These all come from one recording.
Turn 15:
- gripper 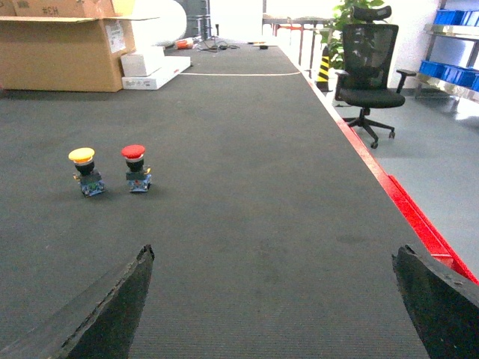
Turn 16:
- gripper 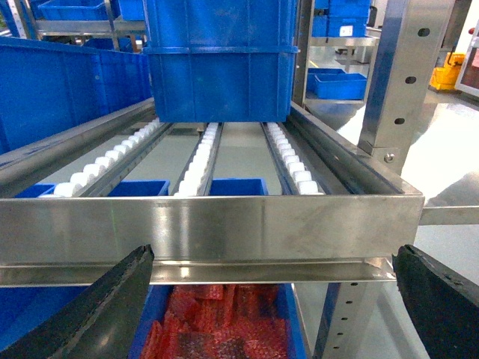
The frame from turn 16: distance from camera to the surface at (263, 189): 125.0 cm.
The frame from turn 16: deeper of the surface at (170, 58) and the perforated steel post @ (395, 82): The surface at (170, 58).
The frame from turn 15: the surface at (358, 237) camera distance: 43.7 cm.
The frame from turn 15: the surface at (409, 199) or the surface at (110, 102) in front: The surface at (409, 199).
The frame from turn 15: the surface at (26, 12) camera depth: 104.7 cm.
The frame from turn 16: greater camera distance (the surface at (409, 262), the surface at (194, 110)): The surface at (194, 110).
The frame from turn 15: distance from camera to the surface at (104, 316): 7.1 cm.
